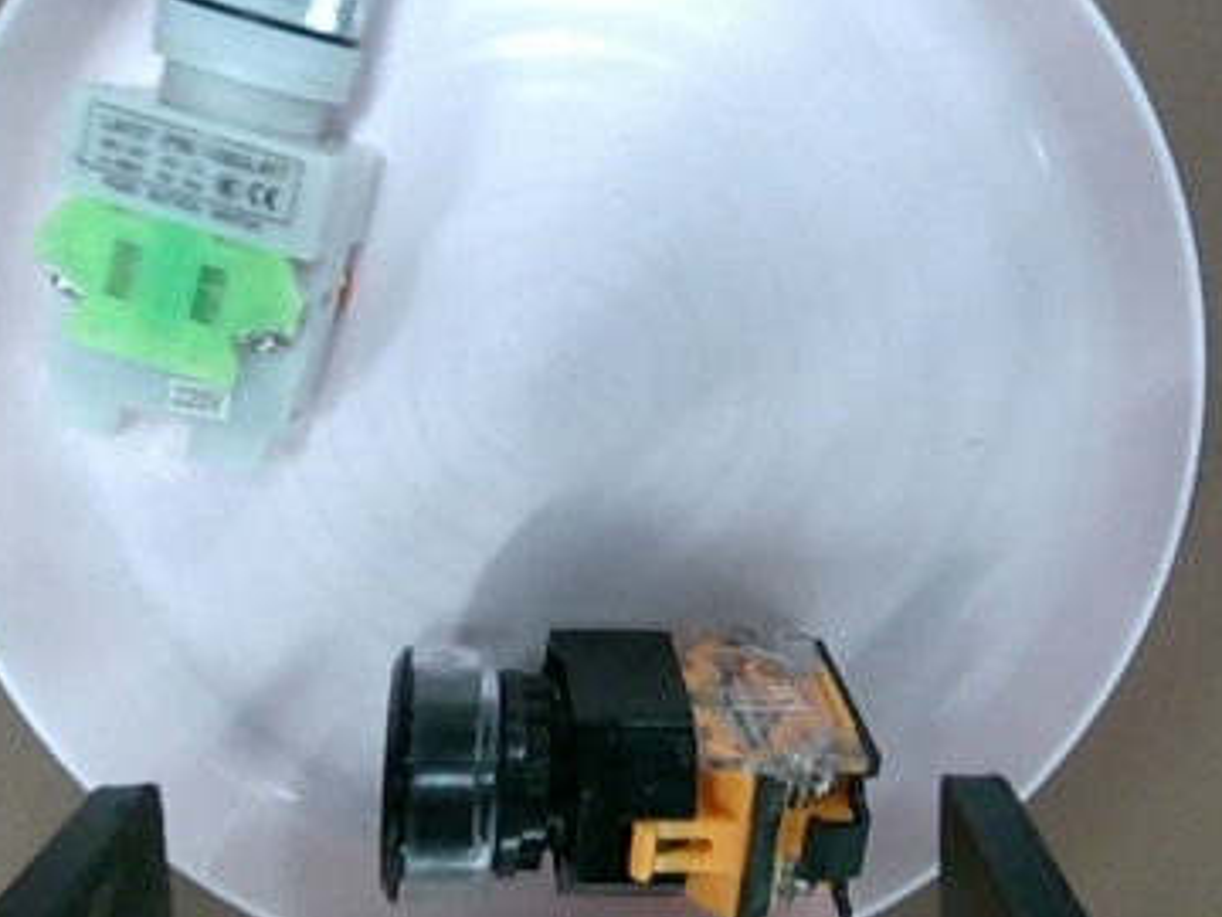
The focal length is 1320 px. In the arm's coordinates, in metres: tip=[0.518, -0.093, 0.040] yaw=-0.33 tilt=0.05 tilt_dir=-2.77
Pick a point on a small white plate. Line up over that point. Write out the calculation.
Small white plate: at (779, 310)
Going straight down, the gripper lands at: (564, 737)
Gap right in the image ≈ 0.032 m
Gap up in the image ≈ 0.055 m
Image right, in the arm's axes = (cos(yaw), sin(yaw)) = (cos(-0.33), sin(-0.33)) = (0.946, -0.324)
Image up, in the arm's axes = (-sin(yaw), cos(yaw)) = (0.324, 0.946)
Move = gap right × image right + gap up × image up = 0.032 × (0.946, -0.324) + 0.055 × (0.324, 0.946) = (0.048, 0.042) m
Target = tip + move = (0.518, -0.093) + (0.048, 0.042) = (0.566, -0.051) m
Distance to move = √(0.048² + 0.042²) = 0.064 m
Lined up to begin with (within 0.02 m)? 0.064 ≥ 0.02, so no
